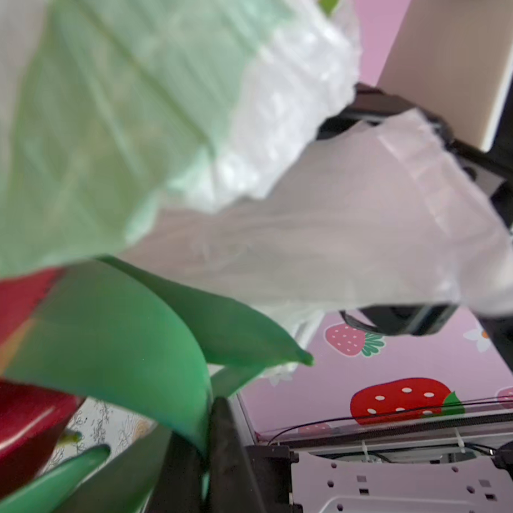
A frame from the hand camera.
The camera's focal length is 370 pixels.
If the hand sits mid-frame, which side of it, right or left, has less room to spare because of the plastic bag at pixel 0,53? left
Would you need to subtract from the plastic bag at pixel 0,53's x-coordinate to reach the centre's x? no
